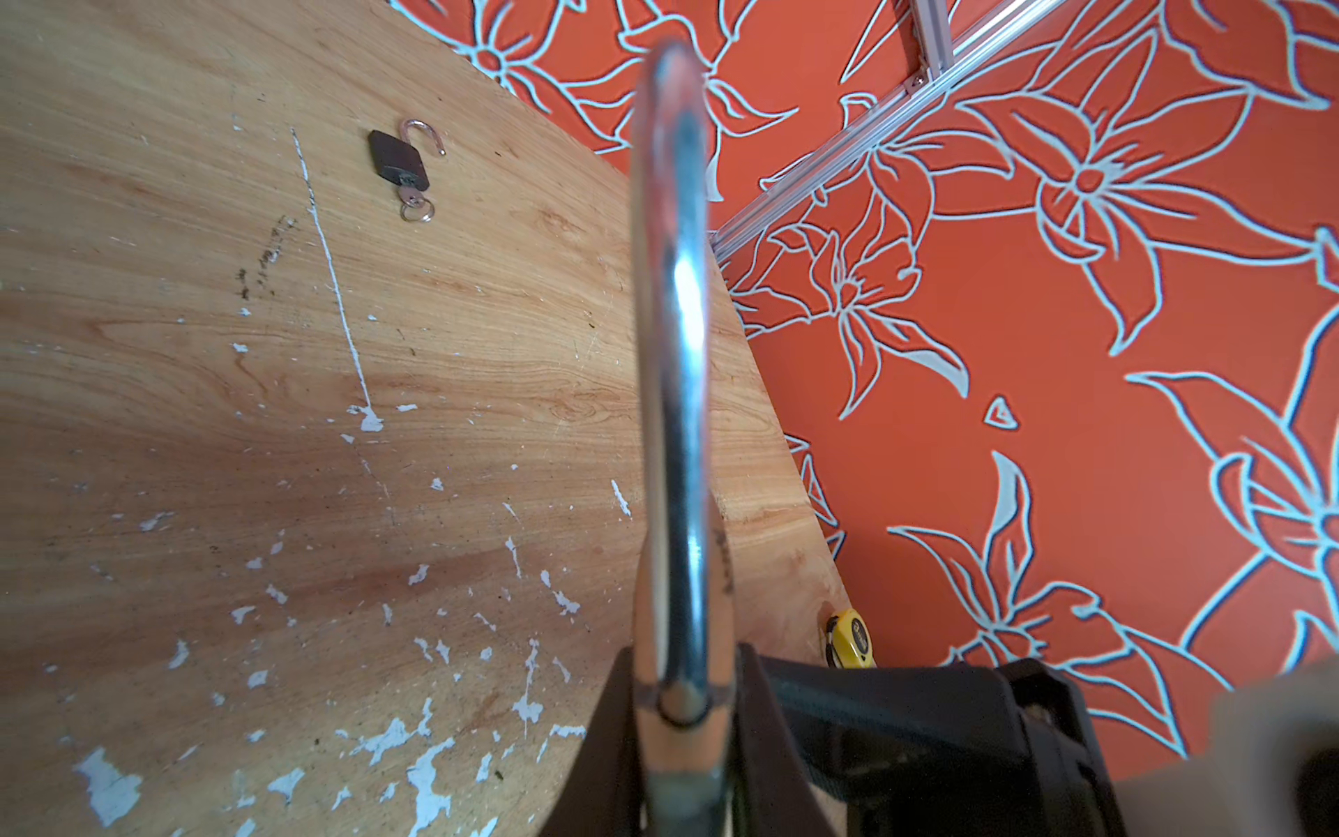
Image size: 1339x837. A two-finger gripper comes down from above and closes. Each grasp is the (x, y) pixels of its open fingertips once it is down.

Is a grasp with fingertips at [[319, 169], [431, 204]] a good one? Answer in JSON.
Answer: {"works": false, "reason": "slips"}

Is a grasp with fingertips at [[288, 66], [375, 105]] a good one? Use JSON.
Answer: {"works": false, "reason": "misses"}

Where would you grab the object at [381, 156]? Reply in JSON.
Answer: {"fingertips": [[357, 162], [436, 185]]}

